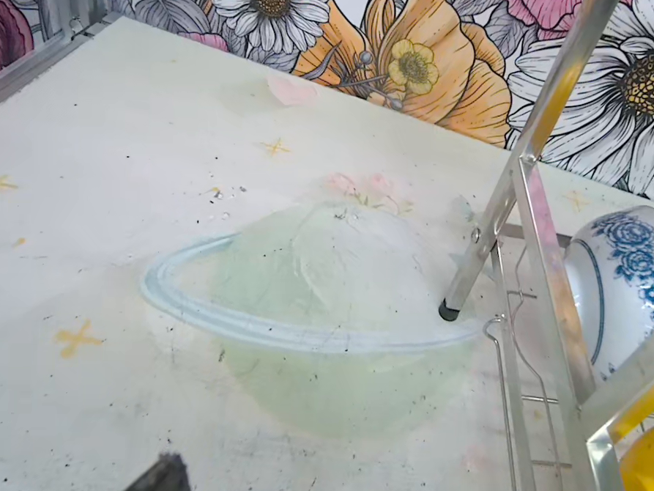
Q1. Can you tell how far point (32,184) is from the camera? Use m. Round it.
A1. 0.40 m.

Q2. Say whether point (518,42) is located less than 0.9 m from the camera that shot this.
A2. Yes.

Q3. which of point (72,153) and point (351,329) does the camera see from farther away
A3. Point (72,153).

Q4. Please tell me the depth of point (4,171) as seen from the camera. Use m. Round it.
A4. 0.40 m.

Q5. how far between point (417,48) and point (518,42)
Use m. Round it.
A5. 0.11 m.

Q6. For this image, determine the depth of point (127,55). Use m. Round it.
A6. 0.52 m.

Q7. What's the distance to point (417,48) from the camera position? Use m. Round it.
A7. 0.53 m.

Q8. If you stretched a string from point (351,329) straight to point (32,184), how long would it be? Use m. Round it.
A8. 0.24 m.

